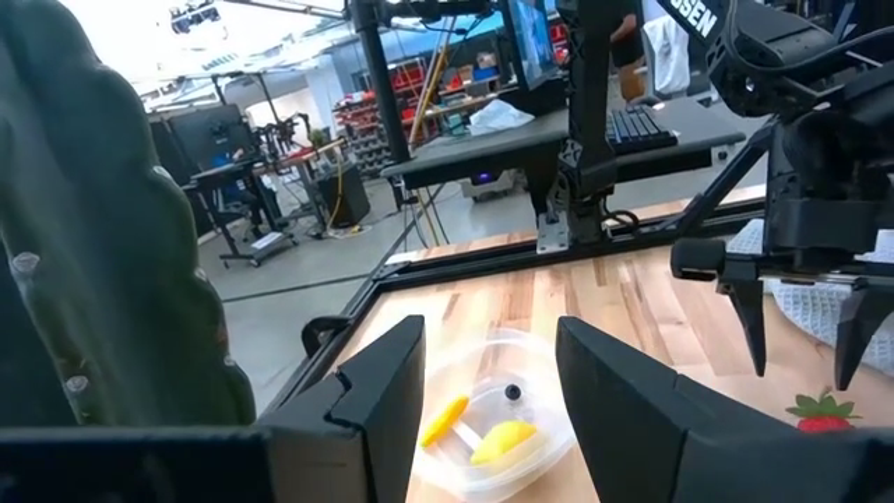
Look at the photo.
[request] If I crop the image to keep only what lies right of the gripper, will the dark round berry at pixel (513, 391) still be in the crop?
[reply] Yes.
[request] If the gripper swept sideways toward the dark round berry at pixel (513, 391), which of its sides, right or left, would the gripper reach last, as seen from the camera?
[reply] Right.
